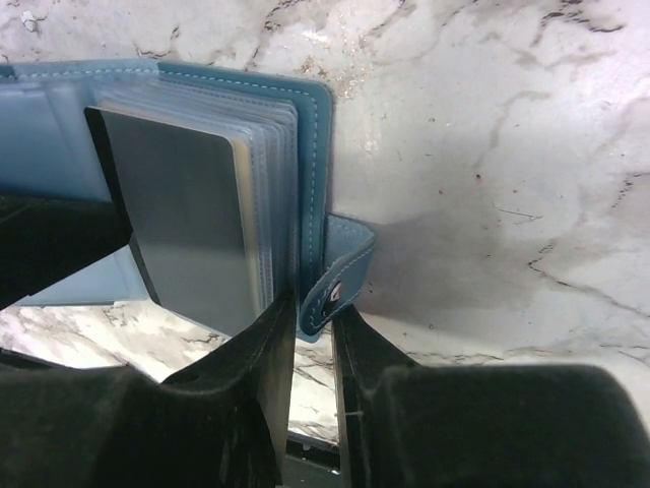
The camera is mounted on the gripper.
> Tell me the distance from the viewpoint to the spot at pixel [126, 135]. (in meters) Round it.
0.12
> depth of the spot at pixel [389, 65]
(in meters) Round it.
0.10
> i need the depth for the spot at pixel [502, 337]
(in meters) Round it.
0.13
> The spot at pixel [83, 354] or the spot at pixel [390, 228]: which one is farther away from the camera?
spot at pixel [83, 354]
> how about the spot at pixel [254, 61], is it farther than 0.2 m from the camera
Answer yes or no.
No
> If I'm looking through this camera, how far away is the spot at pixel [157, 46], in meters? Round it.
0.12
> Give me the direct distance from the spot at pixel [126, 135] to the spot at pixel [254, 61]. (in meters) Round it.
0.04
